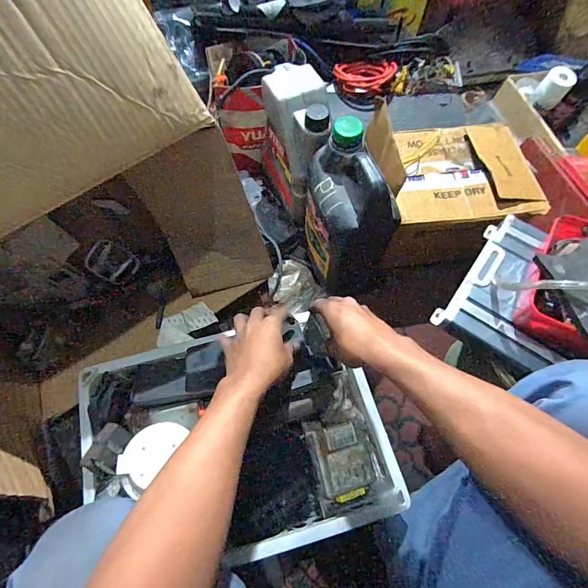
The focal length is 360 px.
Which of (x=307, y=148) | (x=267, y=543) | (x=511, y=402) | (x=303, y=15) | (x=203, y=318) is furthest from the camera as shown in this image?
(x=303, y=15)

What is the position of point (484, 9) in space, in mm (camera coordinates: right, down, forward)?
(498, -745, 948)

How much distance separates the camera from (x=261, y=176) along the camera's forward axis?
2.711 ft

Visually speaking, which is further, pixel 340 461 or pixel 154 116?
pixel 340 461

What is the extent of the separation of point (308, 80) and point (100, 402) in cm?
62.8

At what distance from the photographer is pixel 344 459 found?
54.1cm

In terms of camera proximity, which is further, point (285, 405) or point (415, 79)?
point (415, 79)

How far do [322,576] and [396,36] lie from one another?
119.7cm

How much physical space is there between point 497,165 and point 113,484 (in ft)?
2.763

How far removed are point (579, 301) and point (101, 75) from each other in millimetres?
588

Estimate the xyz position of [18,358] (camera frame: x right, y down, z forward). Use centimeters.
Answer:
(-47.3, 11.1, 62.2)

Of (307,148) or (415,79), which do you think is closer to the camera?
(307,148)

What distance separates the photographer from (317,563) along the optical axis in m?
0.579

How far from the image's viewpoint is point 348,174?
55.5 cm

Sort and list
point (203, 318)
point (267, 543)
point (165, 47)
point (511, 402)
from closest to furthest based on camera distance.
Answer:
point (511, 402) < point (165, 47) < point (267, 543) < point (203, 318)

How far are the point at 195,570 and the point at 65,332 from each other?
1.908 feet

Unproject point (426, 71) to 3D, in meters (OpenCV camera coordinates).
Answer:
(0.302, -0.505, 0.823)

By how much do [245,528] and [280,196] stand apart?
24.22 inches

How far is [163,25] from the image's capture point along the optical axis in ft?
2.747

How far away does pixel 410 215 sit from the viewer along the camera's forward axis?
64.8 cm

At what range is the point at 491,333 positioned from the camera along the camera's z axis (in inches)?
20.09

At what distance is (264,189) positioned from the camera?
0.811 m

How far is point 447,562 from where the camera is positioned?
389mm
